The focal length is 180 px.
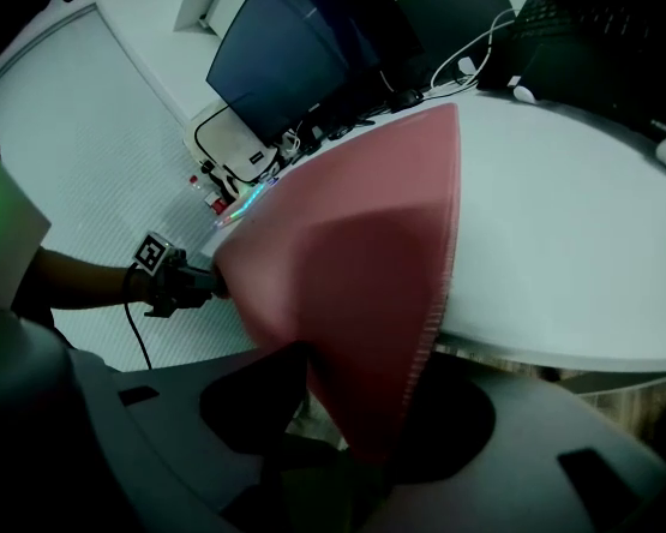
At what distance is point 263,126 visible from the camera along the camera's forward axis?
523 mm

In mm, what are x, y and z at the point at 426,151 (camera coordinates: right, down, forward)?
(82, -101, 130)

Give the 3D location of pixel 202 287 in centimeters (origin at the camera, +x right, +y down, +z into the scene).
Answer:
(-26.1, 4.4, 32.4)

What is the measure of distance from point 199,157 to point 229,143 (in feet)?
0.414

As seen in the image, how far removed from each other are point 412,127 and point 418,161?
0.091m

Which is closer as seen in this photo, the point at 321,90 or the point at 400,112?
the point at 400,112

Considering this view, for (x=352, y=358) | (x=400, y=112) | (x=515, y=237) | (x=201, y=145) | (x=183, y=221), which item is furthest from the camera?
(x=183, y=221)

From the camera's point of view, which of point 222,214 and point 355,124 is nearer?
point 355,124

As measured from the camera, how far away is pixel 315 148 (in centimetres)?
48.0

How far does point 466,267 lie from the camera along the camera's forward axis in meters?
0.070

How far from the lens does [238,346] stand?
84.3 cm

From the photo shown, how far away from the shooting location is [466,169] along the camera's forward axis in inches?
3.86

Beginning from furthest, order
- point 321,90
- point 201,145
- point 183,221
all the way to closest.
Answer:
point 183,221 → point 201,145 → point 321,90

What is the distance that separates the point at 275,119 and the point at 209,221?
497 mm

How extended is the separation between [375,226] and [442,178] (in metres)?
0.063

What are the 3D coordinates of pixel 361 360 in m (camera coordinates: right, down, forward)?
(0.015, 0.051, 0.091)

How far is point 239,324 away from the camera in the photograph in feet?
2.764

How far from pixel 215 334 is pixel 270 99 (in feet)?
3.182

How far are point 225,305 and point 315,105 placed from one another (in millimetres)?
869

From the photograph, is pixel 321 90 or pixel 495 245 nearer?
pixel 495 245

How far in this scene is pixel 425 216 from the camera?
104mm

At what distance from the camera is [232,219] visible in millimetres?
511

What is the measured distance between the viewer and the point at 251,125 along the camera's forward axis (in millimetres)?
538
